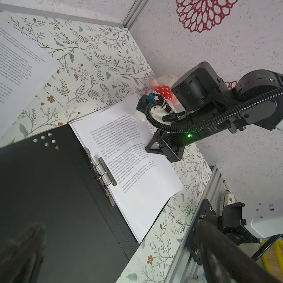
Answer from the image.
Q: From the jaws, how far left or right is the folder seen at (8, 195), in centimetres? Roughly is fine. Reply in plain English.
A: The off-center distance of the folder seen at (8, 195) from the gripper centerline is 18 centimetres to the left.
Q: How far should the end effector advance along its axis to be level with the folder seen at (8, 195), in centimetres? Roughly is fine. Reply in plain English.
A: The approach-axis offset between the TCP and the folder seen at (8, 195) is 13 centimetres.
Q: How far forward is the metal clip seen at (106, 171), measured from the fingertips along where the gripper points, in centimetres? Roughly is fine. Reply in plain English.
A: The forward distance from the fingertips along the gripper's axis to the metal clip seen at (106, 171) is 22 centimetres.
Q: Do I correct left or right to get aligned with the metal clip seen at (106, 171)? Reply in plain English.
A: Relative to the gripper, the metal clip seen at (106, 171) is on the left.
